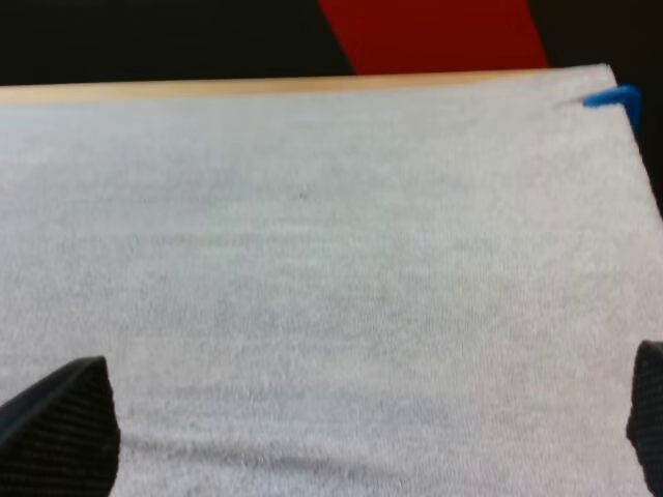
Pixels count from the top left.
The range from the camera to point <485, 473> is 357 millimetres.
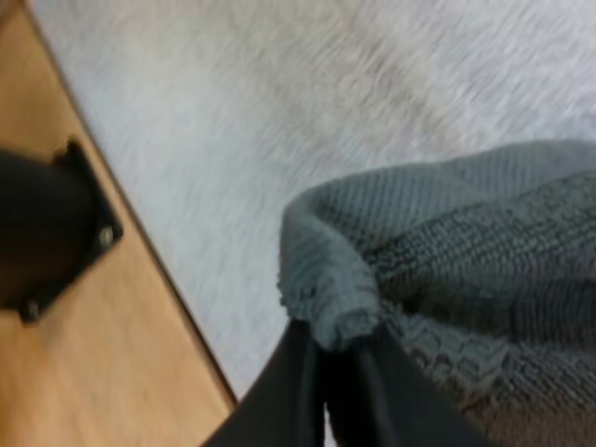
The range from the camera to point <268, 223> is 287 millimetres.
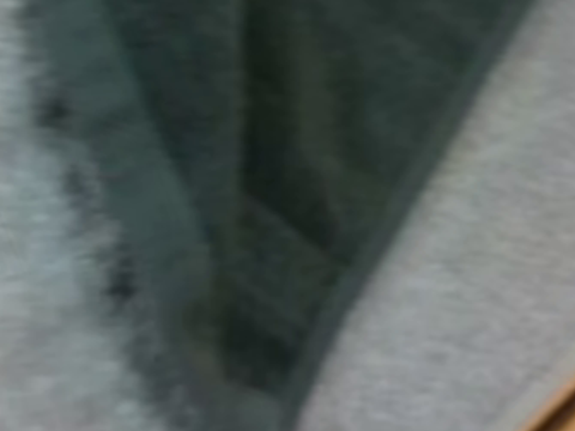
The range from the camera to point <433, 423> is 302 millimetres.
